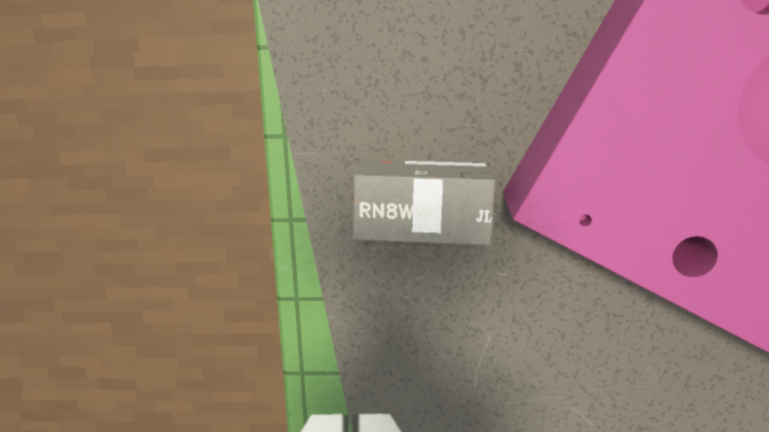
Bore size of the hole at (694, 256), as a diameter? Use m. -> 0.02
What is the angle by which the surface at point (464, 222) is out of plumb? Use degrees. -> 90
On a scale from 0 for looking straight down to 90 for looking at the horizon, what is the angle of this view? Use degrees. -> 15
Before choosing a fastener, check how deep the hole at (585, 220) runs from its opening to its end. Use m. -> 0.01
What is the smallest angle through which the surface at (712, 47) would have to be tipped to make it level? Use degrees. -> 0
